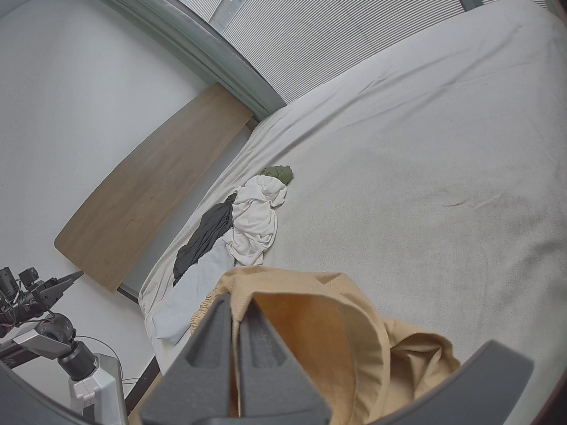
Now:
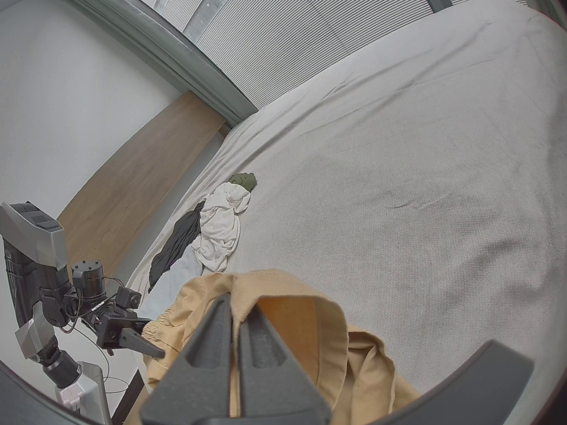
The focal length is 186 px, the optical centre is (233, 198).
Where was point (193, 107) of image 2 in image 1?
[221, 100]
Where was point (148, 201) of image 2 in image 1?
[174, 192]
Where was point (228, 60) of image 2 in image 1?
[257, 52]
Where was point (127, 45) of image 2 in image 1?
[153, 36]
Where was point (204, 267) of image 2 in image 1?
[236, 262]
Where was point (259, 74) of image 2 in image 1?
[288, 67]
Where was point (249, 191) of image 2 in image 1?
[286, 184]
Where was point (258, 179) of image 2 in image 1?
[295, 173]
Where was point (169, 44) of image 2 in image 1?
[197, 35]
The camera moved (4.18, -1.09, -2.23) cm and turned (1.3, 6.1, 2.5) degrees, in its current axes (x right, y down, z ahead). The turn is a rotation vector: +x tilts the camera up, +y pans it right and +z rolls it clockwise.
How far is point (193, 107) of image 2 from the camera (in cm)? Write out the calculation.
In image 1: (221, 100)
Lens distortion: too large to triangulate
Estimated depth: about 130.4 cm
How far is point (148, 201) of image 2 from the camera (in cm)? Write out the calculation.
In image 1: (174, 192)
Lens distortion: small
With the camera's turn undone = (174, 192) rotated by (-1.3, -6.1, -2.5) degrees = (151, 199)
Parallax in x = 151 - 148 = 3 px, too small to triangulate
Estimated depth: about 98.6 cm
